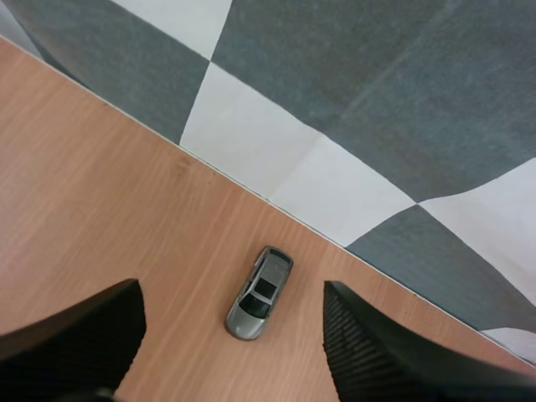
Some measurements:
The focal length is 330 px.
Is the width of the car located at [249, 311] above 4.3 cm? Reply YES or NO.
NO
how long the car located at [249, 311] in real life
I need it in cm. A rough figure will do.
Looks like 7 cm.
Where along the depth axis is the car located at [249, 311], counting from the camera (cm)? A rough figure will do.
It's 22 cm away.
